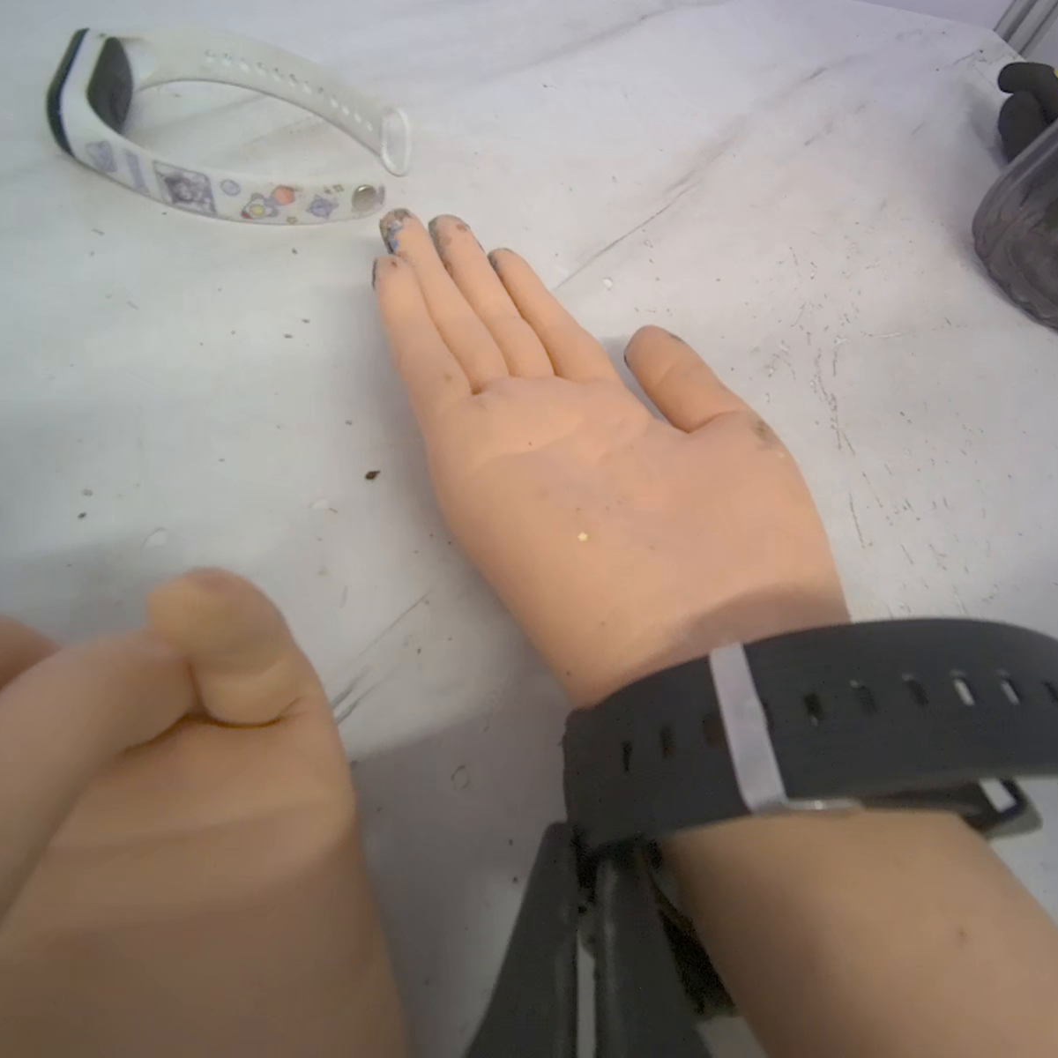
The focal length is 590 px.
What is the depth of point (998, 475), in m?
0.228
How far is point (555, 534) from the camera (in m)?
0.122
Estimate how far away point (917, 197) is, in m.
0.329
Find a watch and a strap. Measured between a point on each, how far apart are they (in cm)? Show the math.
Watch: at (115, 63), depth ≈ 18.5 cm
Strap: at (902, 707), depth ≈ 8.6 cm
Difference in the image plane ≈ 25.1 cm
Depth difference = 18.5 - 8.6 = 9.9 cm
Straight-line distance = sqrt(difference in the image plane^2 + depth difference^2) = sqrt(25.1^2 + 9.9^2) = 27.0 cm
